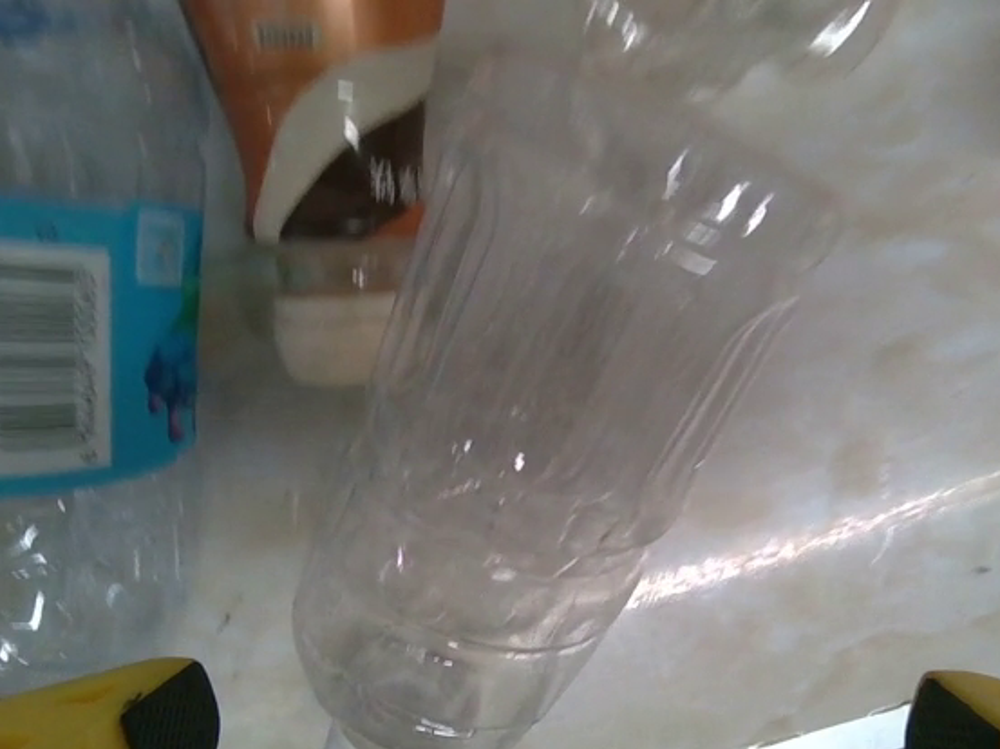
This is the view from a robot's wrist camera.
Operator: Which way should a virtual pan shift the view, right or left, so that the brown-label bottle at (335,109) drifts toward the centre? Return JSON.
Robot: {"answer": "left"}
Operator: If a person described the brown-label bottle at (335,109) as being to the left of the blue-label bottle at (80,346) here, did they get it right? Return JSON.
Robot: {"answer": "no"}
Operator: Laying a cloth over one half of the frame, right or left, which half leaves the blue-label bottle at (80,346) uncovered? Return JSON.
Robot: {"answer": "right"}
